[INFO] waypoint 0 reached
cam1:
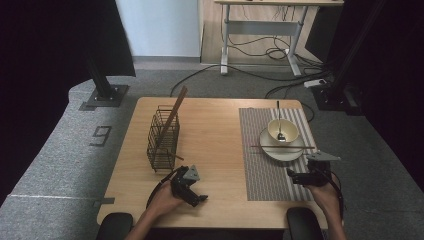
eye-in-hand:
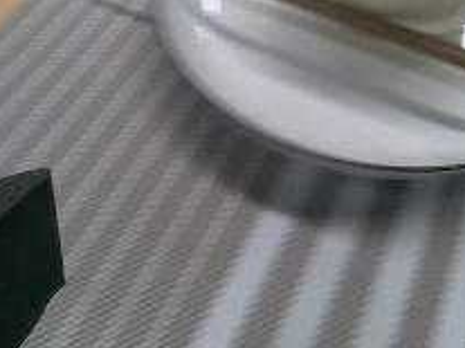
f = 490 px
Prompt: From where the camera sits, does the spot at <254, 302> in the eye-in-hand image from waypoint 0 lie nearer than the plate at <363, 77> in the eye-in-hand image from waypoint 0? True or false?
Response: true

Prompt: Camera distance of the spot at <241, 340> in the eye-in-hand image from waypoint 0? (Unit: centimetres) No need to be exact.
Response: 15

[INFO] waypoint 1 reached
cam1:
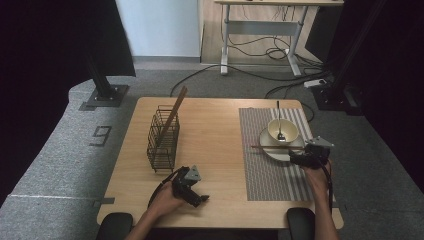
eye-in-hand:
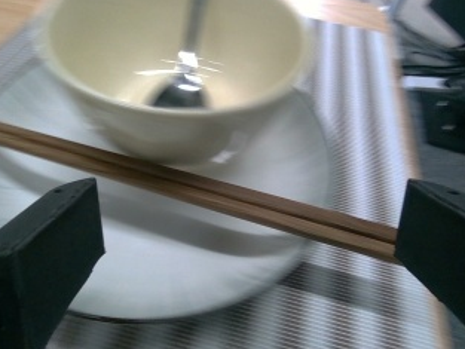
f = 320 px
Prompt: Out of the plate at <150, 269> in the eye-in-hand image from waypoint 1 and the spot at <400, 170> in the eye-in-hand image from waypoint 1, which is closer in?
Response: plate at <150, 269> in the eye-in-hand image from waypoint 1

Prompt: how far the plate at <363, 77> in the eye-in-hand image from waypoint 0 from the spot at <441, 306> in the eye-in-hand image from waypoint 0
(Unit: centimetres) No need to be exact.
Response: 10

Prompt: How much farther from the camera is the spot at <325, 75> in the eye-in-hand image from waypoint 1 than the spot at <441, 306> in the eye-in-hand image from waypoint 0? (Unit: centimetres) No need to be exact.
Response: 11

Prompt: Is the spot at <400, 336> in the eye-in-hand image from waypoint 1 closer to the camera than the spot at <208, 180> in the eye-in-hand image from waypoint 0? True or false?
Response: true

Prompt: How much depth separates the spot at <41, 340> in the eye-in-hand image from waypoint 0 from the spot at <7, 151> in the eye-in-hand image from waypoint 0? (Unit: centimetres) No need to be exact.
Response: 4

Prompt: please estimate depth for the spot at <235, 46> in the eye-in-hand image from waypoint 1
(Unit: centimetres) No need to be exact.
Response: 19

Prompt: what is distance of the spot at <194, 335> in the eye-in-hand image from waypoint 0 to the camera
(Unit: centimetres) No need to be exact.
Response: 16

